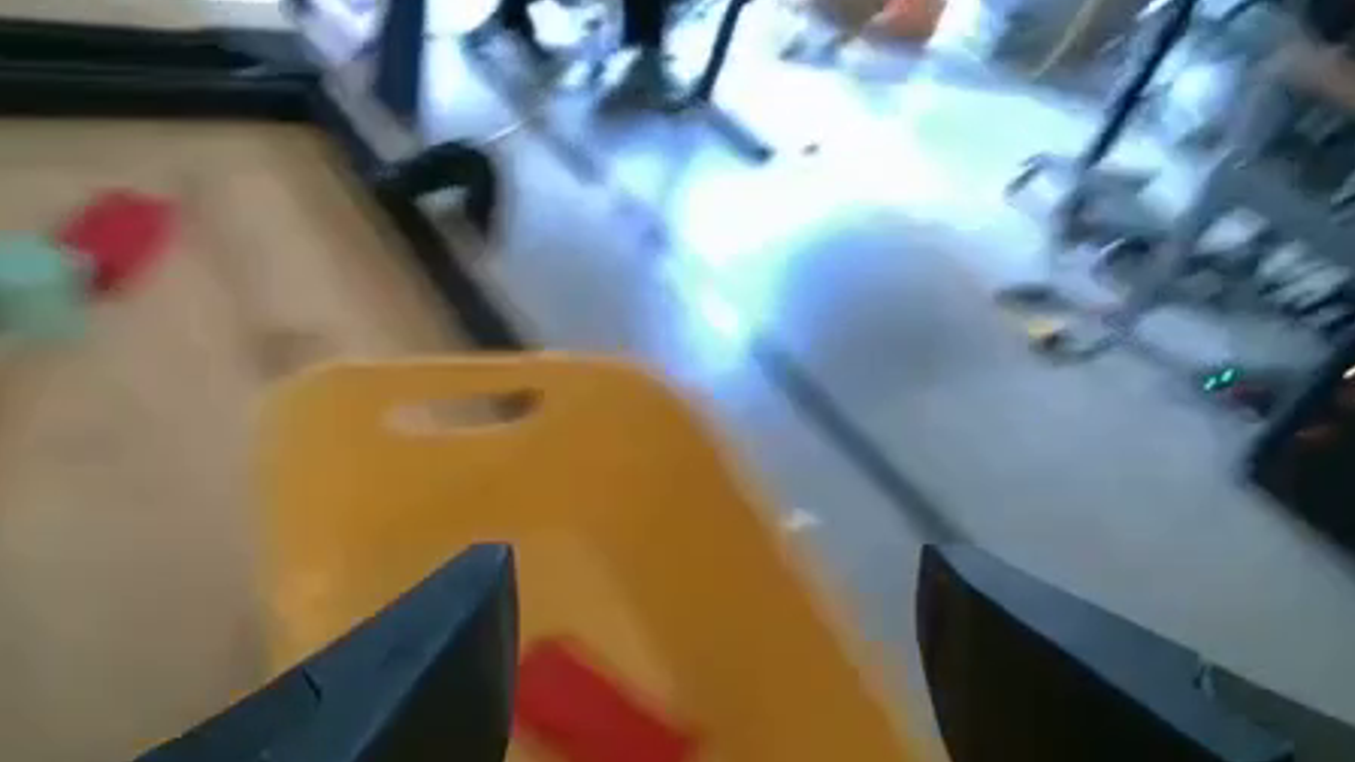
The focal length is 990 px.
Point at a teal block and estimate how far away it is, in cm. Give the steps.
Position in the image: (22, 273)
Edges: (16, 337), (29, 235)
Size in pixels = sqrt((29 - 16)^2 + (337 - 235)^2) = 103 px
Real size: about 3.9 cm
Distance = focal length * real size / size in pixels = 990 * 3.9 / 103 = 37.5 cm
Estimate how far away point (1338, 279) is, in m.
2.675
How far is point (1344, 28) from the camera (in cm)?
269.8
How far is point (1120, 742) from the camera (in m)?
0.069
